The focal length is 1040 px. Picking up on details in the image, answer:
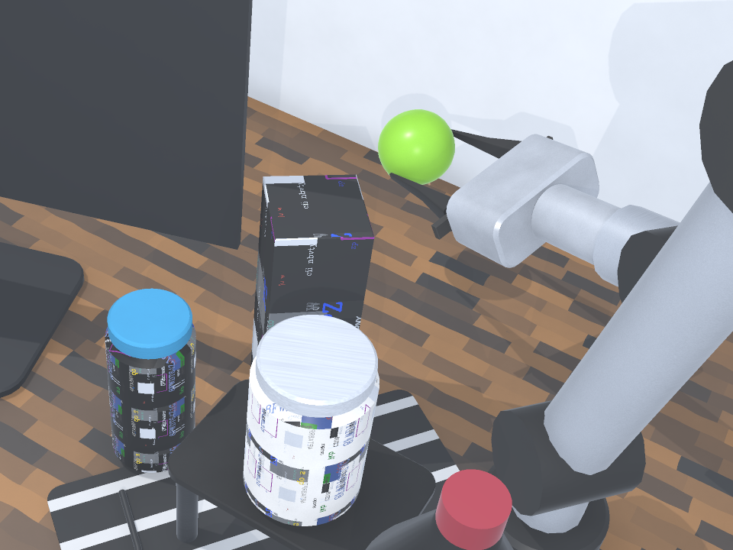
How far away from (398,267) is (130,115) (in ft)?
1.190

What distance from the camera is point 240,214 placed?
2.520ft

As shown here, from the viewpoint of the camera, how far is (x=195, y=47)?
26.61 inches

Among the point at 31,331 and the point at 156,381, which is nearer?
the point at 156,381

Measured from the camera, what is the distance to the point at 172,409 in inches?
29.58

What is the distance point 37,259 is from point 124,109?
28.0 cm

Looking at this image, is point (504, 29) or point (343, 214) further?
point (504, 29)

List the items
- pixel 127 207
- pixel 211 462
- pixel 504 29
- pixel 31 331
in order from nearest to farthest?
pixel 211 462 → pixel 127 207 → pixel 31 331 → pixel 504 29

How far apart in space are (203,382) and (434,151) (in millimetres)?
274

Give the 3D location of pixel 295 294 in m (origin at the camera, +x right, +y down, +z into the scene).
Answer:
(-0.050, 0.014, 0.738)

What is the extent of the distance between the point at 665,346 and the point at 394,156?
1.209 ft

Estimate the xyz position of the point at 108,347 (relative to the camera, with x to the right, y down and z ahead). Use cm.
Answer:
(-17.9, 5.0, 72.3)

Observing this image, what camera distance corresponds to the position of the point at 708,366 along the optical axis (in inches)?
37.87

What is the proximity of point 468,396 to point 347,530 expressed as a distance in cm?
24.2

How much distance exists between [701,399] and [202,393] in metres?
0.438

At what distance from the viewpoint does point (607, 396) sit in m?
0.631

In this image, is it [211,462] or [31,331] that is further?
[31,331]

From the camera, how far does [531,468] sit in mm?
708

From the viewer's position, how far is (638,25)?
916 millimetres

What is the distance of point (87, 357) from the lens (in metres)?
0.881

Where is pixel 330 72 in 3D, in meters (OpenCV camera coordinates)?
(-0.039, -0.216, 1.116)

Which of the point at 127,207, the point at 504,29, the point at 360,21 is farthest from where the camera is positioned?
the point at 360,21

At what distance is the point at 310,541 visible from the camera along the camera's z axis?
0.680m
